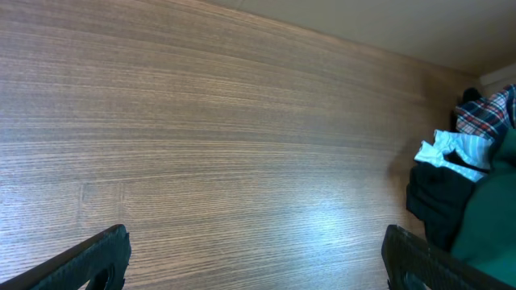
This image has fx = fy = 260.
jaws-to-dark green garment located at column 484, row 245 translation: 33.0 centimetres to the right, then 22.4 centimetres down, then 20.5 centimetres forward
